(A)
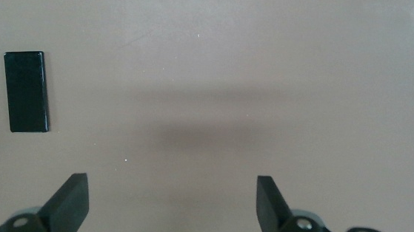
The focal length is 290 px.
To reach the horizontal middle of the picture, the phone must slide right.
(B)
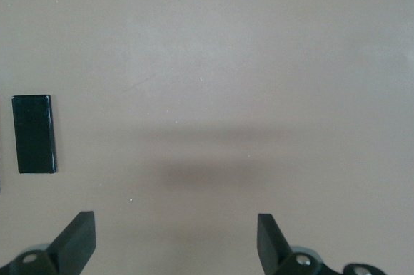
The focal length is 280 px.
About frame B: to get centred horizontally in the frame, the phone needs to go right.
